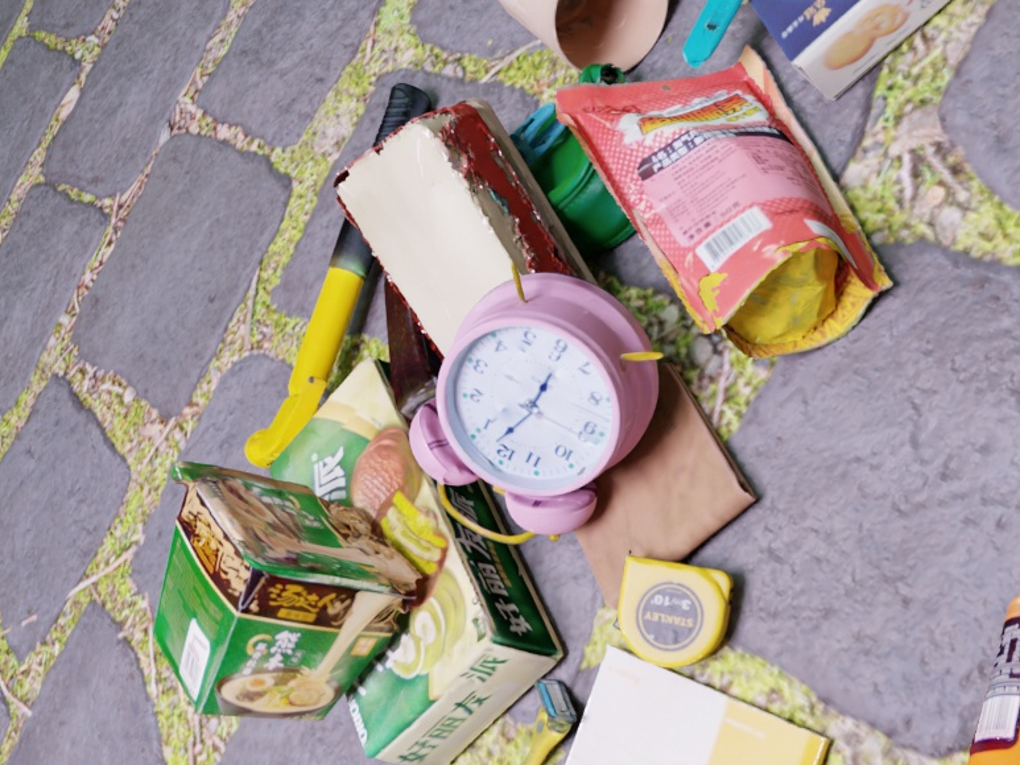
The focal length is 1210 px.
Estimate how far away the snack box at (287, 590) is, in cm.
67.1
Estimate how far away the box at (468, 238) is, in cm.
69.6
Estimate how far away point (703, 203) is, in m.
0.63
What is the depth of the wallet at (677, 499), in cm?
68.2
